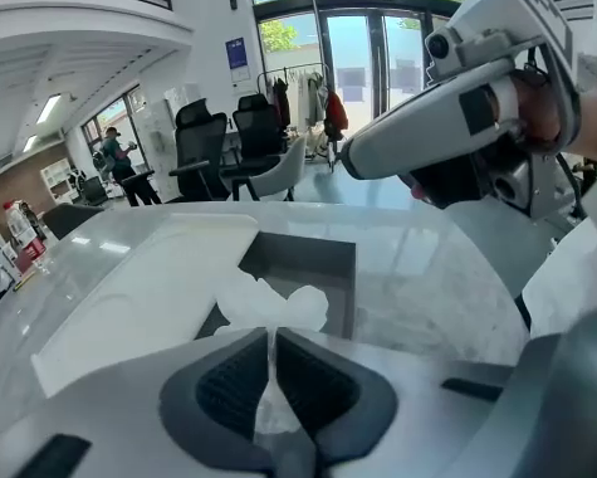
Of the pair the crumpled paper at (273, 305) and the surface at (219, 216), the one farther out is the surface at (219, 216).
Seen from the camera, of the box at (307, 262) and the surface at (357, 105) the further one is the surface at (357, 105).
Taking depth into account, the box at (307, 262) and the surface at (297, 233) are 101 mm apart.
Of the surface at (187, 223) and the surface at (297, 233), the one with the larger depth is the surface at (297, 233).
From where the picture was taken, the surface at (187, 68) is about 2132 mm away.
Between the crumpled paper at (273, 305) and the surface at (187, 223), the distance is 175 mm.
